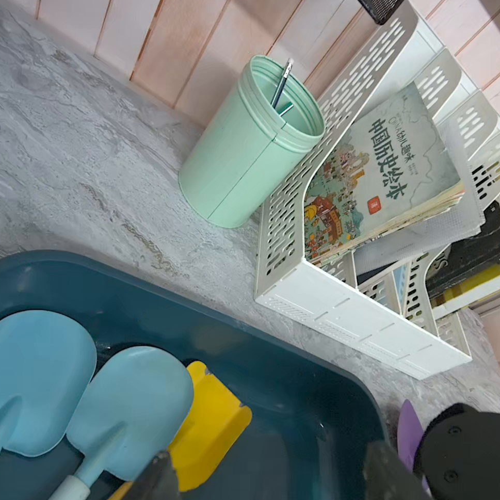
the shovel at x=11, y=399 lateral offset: 0.165 metres left
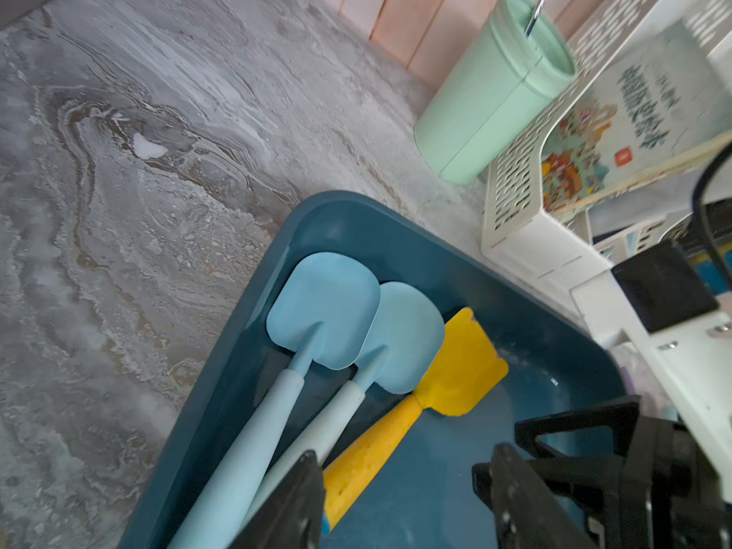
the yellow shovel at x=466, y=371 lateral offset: 0.051 metres right
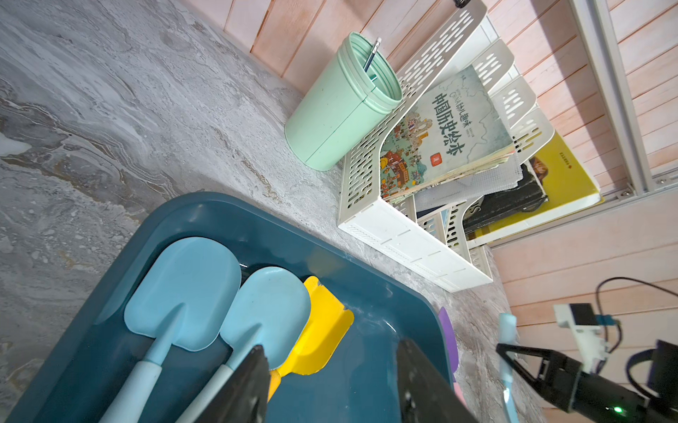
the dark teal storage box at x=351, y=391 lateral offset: 0.021 metres right
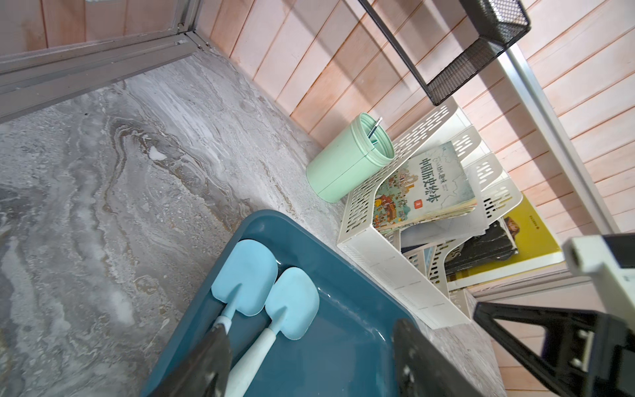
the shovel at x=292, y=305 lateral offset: 0.027 metres left
